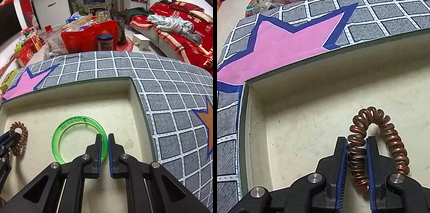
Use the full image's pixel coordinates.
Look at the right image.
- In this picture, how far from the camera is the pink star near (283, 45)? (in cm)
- 21.7cm.
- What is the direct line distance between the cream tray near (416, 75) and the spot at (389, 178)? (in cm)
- 11.0cm.
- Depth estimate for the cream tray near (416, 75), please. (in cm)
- 14.8cm.
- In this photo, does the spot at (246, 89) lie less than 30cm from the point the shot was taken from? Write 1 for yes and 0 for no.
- 1
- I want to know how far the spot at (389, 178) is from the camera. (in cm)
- 7.2cm.
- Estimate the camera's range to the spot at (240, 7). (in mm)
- 1676mm.
